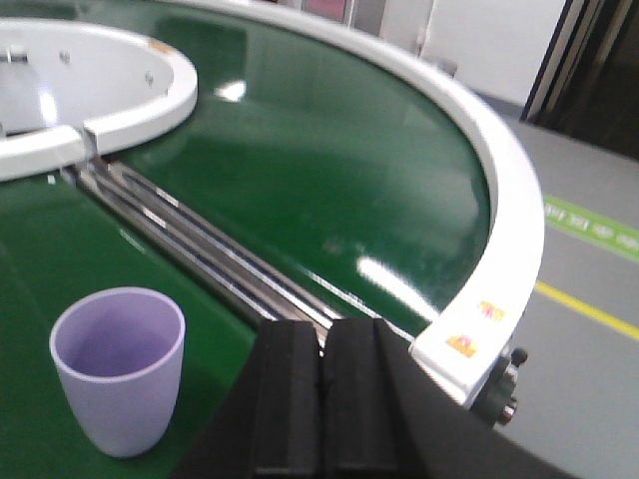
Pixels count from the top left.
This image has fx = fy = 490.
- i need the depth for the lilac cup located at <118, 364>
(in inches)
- Its depth is about 14.0 in.
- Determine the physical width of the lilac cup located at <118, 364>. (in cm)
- Roughly 7.2 cm.
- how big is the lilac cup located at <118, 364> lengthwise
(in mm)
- Approximately 114 mm.
